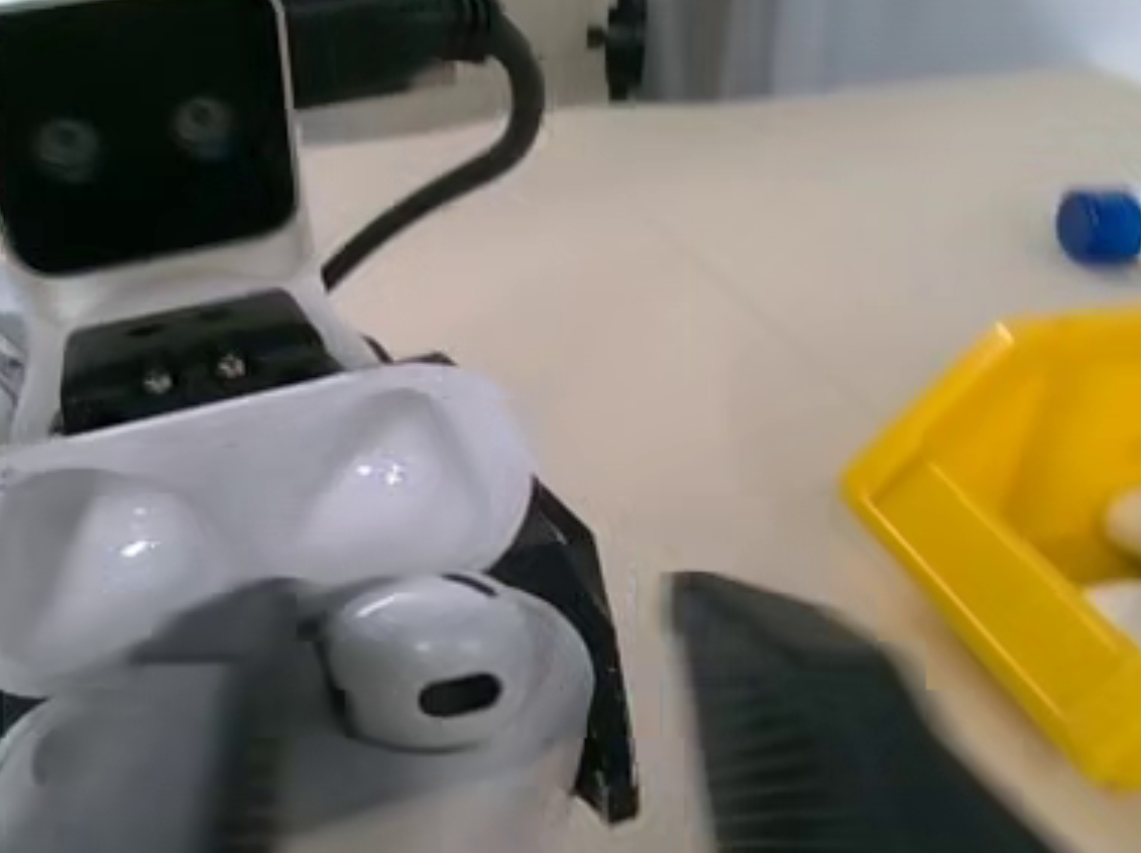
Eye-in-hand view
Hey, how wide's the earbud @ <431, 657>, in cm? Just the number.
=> 2.0
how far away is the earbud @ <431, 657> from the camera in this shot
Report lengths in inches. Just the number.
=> 4.4
